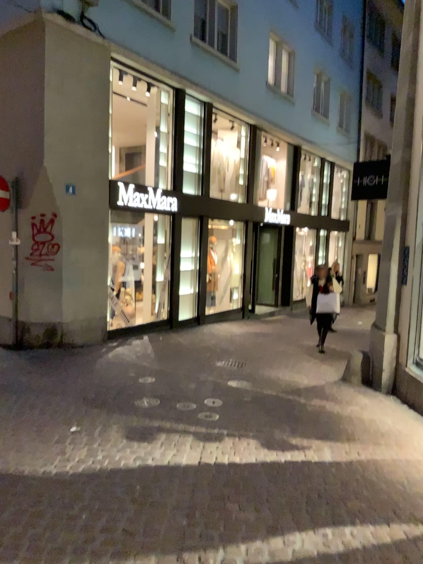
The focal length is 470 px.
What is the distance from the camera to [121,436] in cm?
386

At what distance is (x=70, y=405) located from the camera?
455cm

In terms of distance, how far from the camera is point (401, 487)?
3.12m

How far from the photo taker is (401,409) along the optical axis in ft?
15.9

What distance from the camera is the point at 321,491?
119 inches

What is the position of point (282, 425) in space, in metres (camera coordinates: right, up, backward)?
(0.65, -1.35, -4.25)

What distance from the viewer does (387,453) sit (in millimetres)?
3656

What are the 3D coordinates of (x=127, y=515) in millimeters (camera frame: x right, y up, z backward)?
(-467, -1351, -2646)

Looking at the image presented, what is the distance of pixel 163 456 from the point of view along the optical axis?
350cm

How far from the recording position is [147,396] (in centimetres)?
497

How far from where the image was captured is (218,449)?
366 cm

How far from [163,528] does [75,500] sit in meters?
0.61

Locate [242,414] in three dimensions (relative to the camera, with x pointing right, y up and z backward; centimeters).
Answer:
(31, -134, -453)

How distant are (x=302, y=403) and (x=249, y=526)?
247 centimetres
